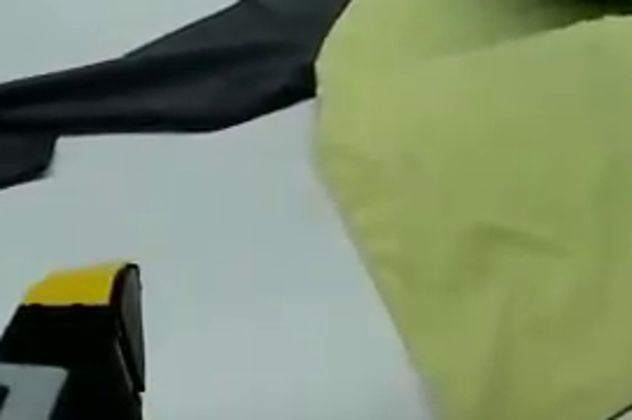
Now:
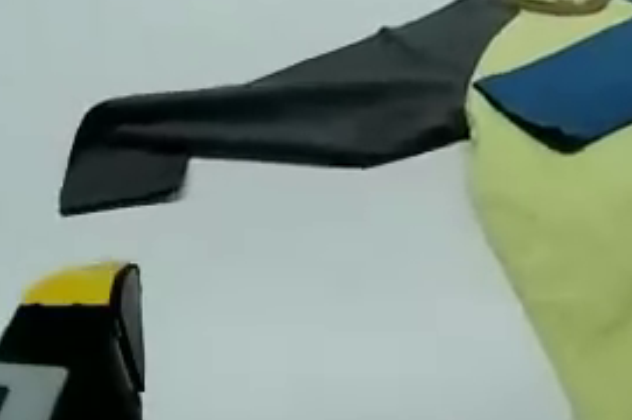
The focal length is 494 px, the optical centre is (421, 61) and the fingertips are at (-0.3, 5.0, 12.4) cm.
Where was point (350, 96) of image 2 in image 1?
[207, 63]
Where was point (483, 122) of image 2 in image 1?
[332, 77]
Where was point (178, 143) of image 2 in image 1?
[48, 123]
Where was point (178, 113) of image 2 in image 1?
[49, 94]
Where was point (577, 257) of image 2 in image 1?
[422, 207]
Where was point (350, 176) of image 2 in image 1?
[202, 141]
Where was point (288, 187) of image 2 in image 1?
[143, 156]
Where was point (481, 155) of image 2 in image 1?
[326, 109]
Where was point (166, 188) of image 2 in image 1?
[36, 167]
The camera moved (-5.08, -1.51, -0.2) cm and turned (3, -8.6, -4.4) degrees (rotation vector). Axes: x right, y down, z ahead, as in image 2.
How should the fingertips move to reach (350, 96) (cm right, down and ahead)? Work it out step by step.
Match in image 1: (207, 63)
Lens distortion: too large to triangulate
Estimated depth ≈ 33.5 cm
Right of the camera = (x - centre x) × depth / focal length = (350 - 421) × 33.5 / 494 = -4.8 cm
Down from the camera = (y - centre y) × depth / focal length = (96 - 61) × 33.5 / 494 = 2.4 cm
From the fingertips = (right, down, depth) - fingertips = (-4.8, 2.4, 33.5) - (-0.3, 5.0, 12.4) = (-4.5, -2.6, 21.1) cm
Between the fingers? no
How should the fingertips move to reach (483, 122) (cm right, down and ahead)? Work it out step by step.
Match in image 1: (332, 77)
Lens distortion: small
Corrected for the turn = (332, 77) rotated by (-3, 8.6, 4.4) degrees = (405, 99)
Disparity in x = 405 - 483 = -78 px
Pixels from centre = 405 - 421 = -16 px
Depth = (focal length × move right - pixels from centre × move ahead) / disparity = (494 × (-5.08) - (-16) × (-0.2)) / (-78) = (-2509.52 - 3.2) / (-78) = -2512.72 / (-78) = 32.2 cm
Right of the camera = (x - centre x) × depth / focal length = (483 - 421) × 32.2 / 494 = 4.0 cm
Down from the camera = (y - centre y) × depth / focal length = (122 - 61) × 32.2 / 494 = 4.0 cm
From the fingertips = (right, down, depth) - fingertips = (4.0, 4.0, 32.2) - (-0.3, 5.0, 12.4) = (4.3, -1.0, 19.8) cm
Between the fingers? no
